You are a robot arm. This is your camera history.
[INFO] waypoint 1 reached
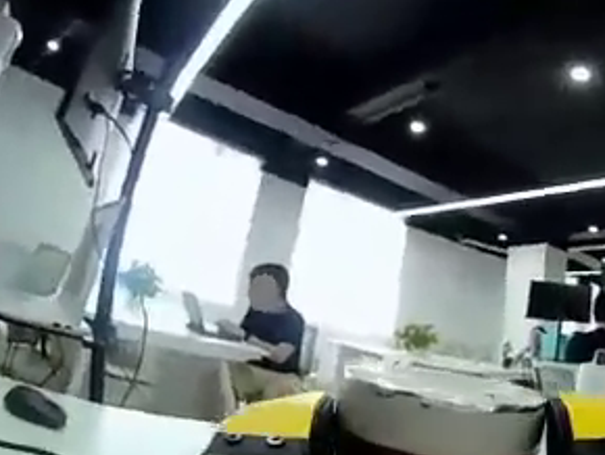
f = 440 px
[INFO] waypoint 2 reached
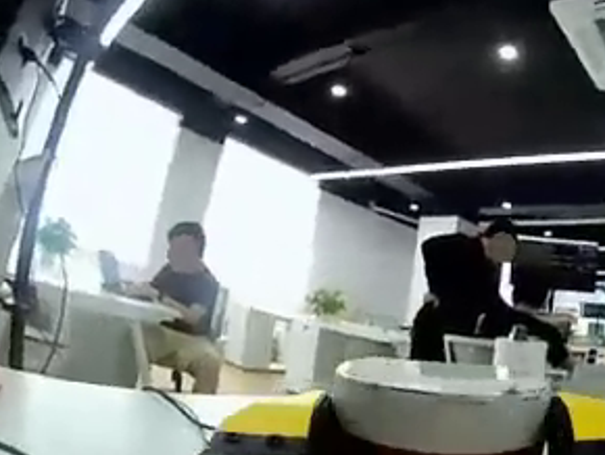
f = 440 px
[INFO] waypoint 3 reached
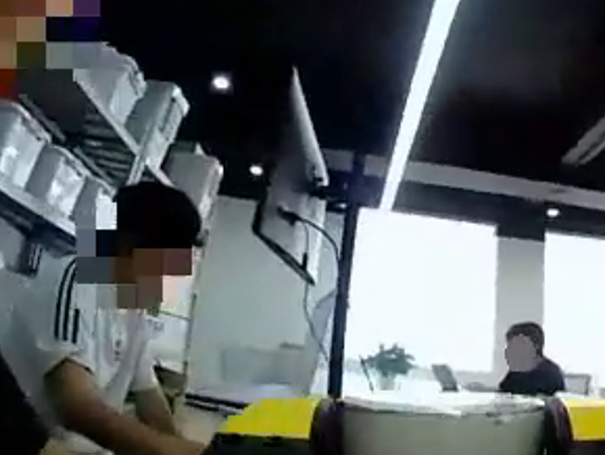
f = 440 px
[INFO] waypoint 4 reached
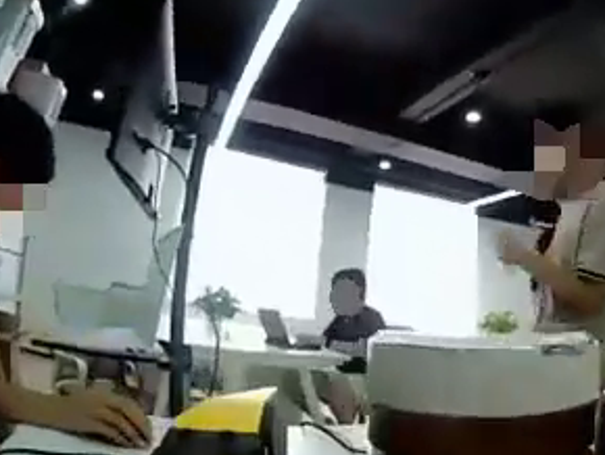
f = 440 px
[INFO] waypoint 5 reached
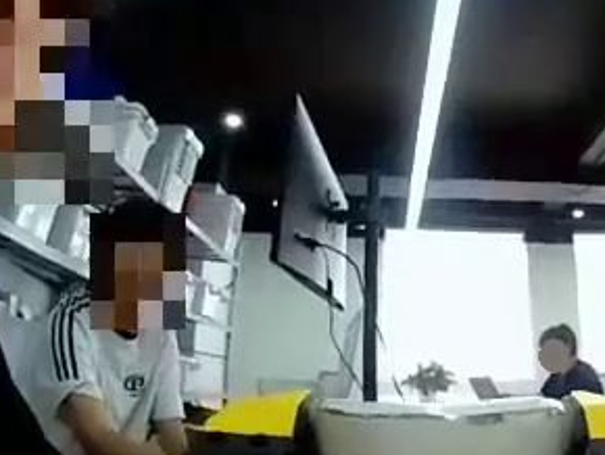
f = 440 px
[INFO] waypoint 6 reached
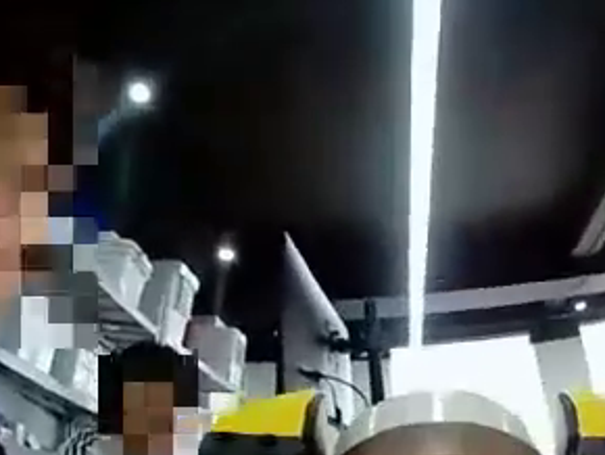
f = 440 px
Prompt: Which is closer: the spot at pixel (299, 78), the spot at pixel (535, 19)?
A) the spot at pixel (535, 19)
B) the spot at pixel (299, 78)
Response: A

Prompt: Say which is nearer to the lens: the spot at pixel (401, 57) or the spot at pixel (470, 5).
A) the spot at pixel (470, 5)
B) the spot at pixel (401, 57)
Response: A

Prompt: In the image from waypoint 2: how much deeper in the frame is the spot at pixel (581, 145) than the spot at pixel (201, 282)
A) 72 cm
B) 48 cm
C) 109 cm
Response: C

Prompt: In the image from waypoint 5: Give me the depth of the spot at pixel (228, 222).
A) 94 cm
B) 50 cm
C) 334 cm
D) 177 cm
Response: C

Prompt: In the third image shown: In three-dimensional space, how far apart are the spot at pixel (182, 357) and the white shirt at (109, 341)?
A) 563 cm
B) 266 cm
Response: B

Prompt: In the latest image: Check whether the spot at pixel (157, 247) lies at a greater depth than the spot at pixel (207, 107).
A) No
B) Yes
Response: B

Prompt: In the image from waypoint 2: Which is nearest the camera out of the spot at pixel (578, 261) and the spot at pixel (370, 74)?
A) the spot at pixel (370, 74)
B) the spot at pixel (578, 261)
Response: B

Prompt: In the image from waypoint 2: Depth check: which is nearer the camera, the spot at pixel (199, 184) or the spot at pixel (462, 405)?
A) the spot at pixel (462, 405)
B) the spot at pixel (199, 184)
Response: A

